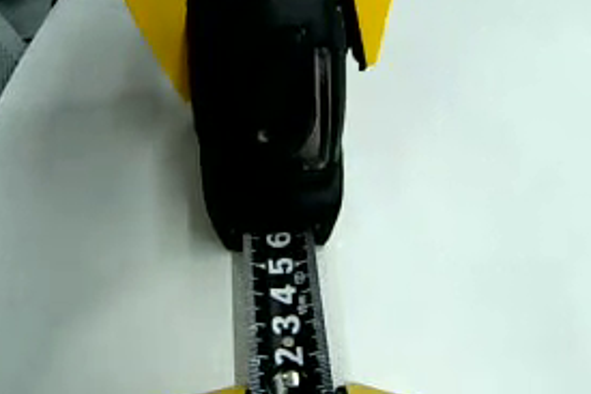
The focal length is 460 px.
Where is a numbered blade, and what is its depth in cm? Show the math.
Location: (286, 341)
Opposite edges: (246, 338), (323, 329)
Size in pixels = √((323 - 246)² + (338 - 329)²) = 78 px
Real size ≈ 2.3 cm
Depth = focal length × real size / size in pixels = 460 × 2.3 / 78 = 13.6 cm
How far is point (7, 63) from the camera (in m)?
0.254
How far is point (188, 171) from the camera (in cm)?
18.3
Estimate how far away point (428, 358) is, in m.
0.129
